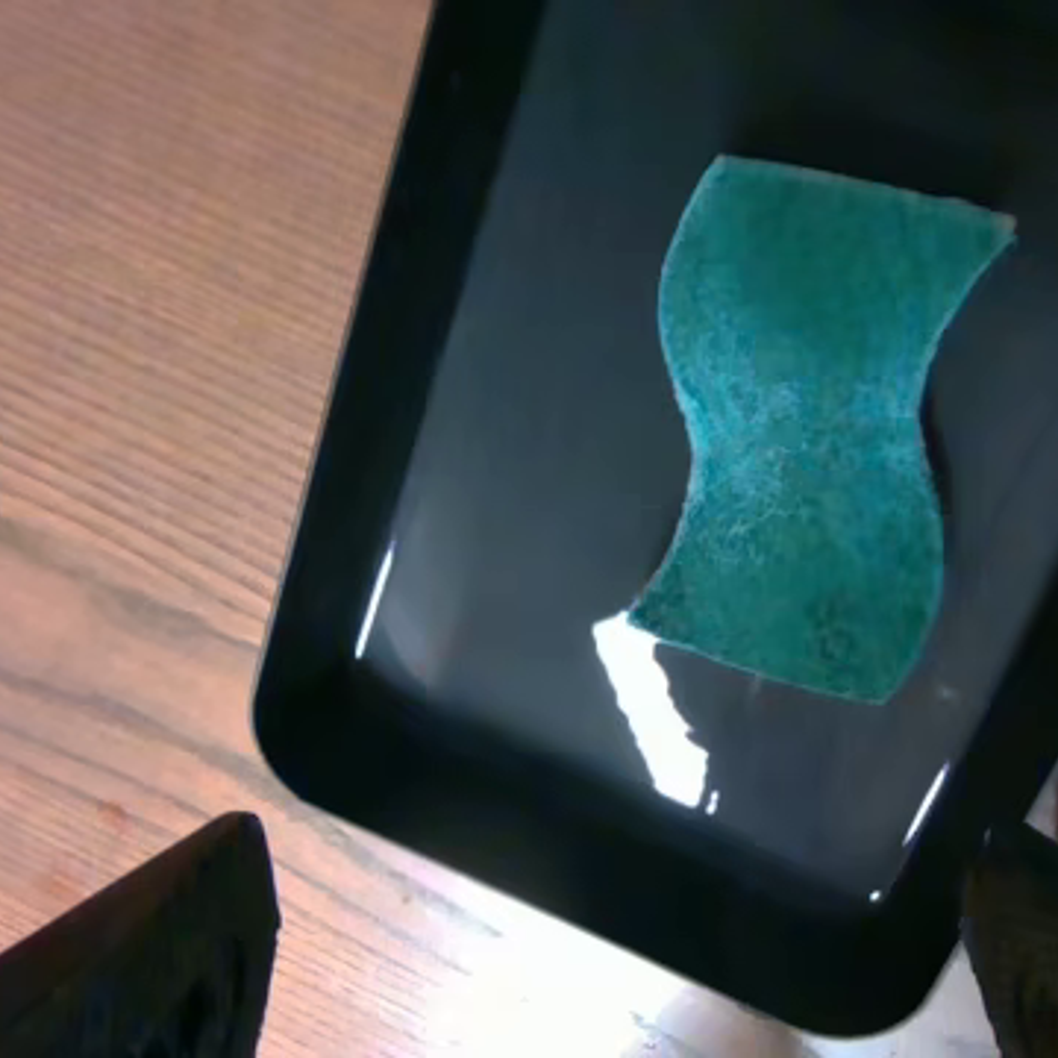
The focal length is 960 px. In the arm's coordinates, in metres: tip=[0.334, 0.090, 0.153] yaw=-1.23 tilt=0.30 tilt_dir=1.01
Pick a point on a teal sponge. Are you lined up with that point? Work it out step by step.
Teal sponge: at (827, 265)
Where the gripper would land: (730, 553)
Offset right in the image ≈ 0.019 m
Offset up in the image ≈ 0.064 m
Image right, in the arm's axes = (cos(yaw), sin(yaw)) = (cos(-1.23), sin(-1.23)) = (0.334, -0.942)
Image up, in the arm's axes = (-sin(yaw), cos(yaw)) = (0.942, 0.334)
Move = offset right · image right + offset up · image up = 0.019 · (0.334, -0.942) + 0.064 · (0.942, 0.334) = (0.067, 0.003) m
Target = tip + move = (0.334, 0.090) + (0.067, 0.003) = (0.401, 0.093) m
Distance to move = √(0.067² + 0.003²) = 0.067 m
Lined up (within 0.02 m)? 0.067 ≥ 0.02, so no
